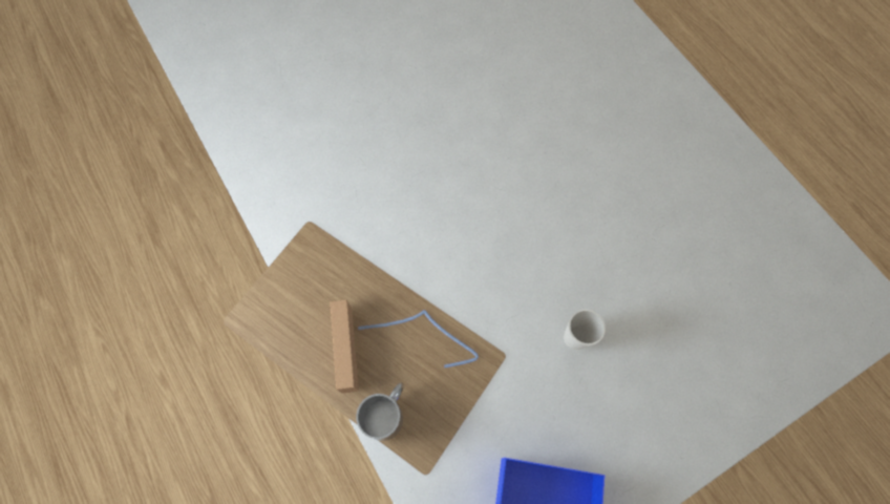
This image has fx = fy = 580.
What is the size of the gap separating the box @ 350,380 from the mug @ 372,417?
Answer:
About 3.4 cm.
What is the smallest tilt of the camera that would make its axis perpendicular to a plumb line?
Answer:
About 70°.
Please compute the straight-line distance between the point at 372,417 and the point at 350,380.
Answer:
About 9.4 cm.
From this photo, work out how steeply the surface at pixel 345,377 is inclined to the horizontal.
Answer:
About 0°.
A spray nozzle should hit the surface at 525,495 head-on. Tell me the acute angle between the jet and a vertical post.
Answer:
About 0°.
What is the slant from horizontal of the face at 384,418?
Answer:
About 0°.
